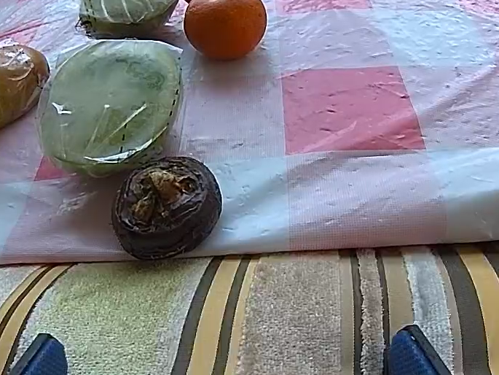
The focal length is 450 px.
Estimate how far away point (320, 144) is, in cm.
17.4
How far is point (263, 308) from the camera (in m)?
0.127
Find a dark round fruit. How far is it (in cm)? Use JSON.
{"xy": [167, 205], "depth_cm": 14.5}
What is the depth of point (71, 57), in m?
0.176
